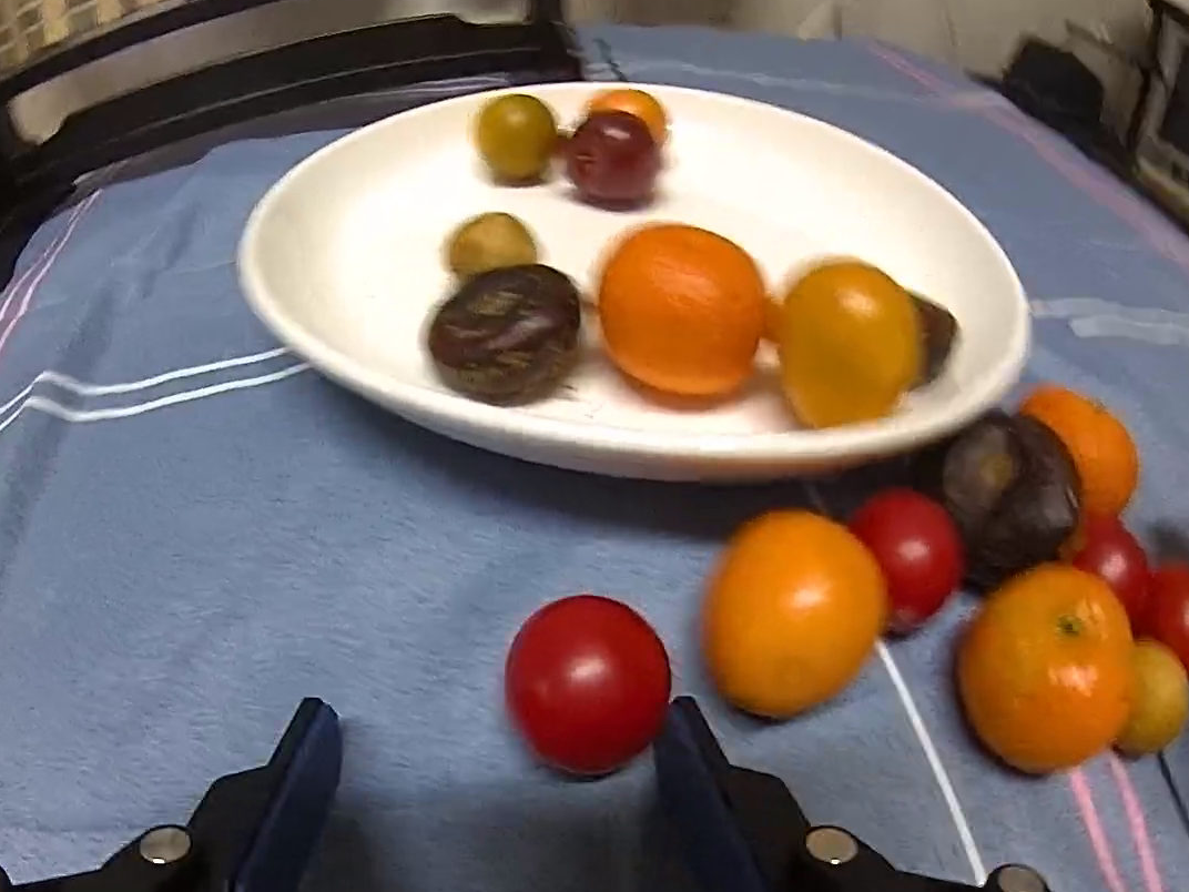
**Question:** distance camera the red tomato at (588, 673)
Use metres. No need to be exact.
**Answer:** 0.11 m.

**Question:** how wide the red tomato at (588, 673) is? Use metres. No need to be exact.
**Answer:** 0.03 m.

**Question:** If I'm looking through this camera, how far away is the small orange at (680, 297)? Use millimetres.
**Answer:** 142 mm.

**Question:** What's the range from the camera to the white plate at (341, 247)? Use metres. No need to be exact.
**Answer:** 0.22 m.

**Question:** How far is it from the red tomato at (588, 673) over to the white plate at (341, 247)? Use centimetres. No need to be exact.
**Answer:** 18 cm.

